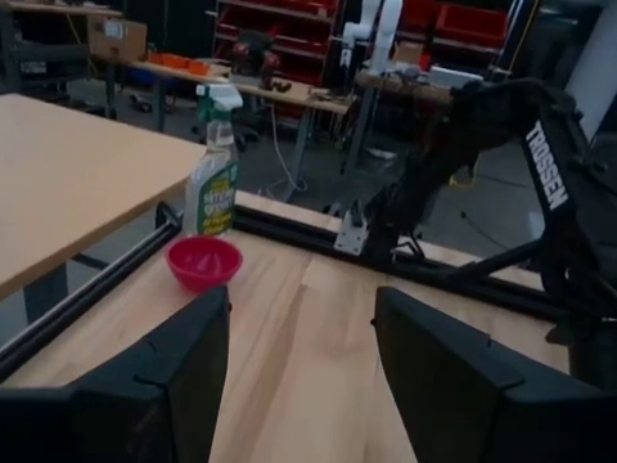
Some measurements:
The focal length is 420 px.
Input: Does the spot at <483, 428> lie farther from the camera than the spot at <179, 194>? True or false?
Output: false
Input: From the camera's point of view, is the spot at <296, 103> more than 510 cm away? True or false?
Output: false
Input: Where along the depth axis is the spot at <72, 300>, counting from the camera?
Output: approximately 53.6 cm
Input: How far does the spot at <594, 44> lie from the point of view of this shot?
Output: approximately 477.7 cm
Input: Tell me which of the spot at <369, 27> and the spot at <55, 178> is more distant from the lens.
Output: the spot at <369, 27>
